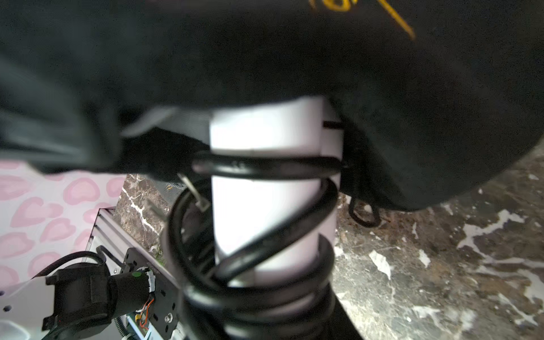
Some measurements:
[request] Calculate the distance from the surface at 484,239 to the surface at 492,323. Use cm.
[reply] About 6.3 cm
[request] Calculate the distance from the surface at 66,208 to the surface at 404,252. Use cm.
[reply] About 72.5 cm
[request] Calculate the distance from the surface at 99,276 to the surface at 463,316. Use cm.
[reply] About 45.1 cm
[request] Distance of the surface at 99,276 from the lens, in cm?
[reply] About 29.2 cm
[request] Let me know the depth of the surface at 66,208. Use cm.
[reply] About 48.9 cm
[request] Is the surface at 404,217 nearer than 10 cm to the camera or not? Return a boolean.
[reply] False
